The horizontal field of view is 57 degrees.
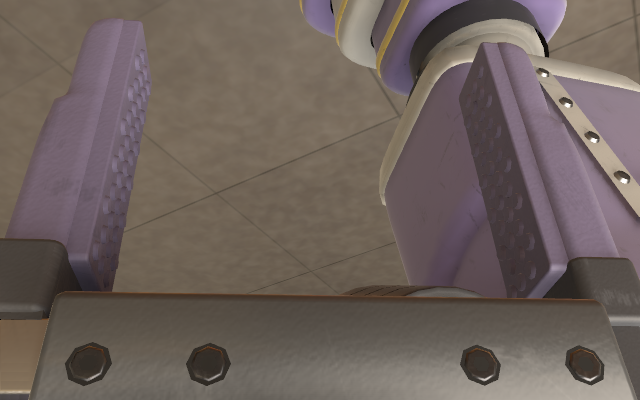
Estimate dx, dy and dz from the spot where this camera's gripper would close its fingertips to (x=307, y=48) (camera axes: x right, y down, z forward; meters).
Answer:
(-0.027, -0.322, 1.242)

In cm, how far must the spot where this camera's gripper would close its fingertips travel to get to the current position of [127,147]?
4.4

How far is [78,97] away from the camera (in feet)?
0.332

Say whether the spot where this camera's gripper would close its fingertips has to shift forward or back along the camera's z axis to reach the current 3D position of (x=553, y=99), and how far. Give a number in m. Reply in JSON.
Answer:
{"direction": "forward", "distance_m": 0.253}

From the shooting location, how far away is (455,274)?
0.373m

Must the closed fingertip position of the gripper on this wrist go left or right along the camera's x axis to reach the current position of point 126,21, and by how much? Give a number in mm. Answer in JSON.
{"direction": "left", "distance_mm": 36}

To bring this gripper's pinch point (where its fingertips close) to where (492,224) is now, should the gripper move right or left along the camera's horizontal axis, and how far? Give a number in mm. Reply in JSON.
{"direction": "right", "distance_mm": 35}

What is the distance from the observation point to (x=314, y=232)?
200.9 cm

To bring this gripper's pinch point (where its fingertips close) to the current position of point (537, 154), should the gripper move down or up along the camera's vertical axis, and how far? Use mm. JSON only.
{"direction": "down", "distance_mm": 22}

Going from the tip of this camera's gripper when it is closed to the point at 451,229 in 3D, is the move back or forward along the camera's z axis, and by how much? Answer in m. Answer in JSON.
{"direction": "forward", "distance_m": 0.240}

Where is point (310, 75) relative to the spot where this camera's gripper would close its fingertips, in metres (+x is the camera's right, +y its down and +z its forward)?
(-0.022, -0.274, 1.310)

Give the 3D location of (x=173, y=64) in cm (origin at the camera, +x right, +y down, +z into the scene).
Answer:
(-34.1, -31.5, 137.0)

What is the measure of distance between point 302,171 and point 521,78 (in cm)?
162.2

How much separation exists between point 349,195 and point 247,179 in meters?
0.331

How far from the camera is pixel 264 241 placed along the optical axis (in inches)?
79.72

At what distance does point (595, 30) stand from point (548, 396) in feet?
5.056

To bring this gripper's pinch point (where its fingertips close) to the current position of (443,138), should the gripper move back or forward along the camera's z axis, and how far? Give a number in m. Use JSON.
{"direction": "forward", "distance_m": 0.259}

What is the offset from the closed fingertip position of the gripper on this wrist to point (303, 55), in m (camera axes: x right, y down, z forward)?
(-0.037, -0.310, 1.258)

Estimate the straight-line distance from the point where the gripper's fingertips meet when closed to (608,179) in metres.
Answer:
0.262

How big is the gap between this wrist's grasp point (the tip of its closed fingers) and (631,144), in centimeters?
31.4
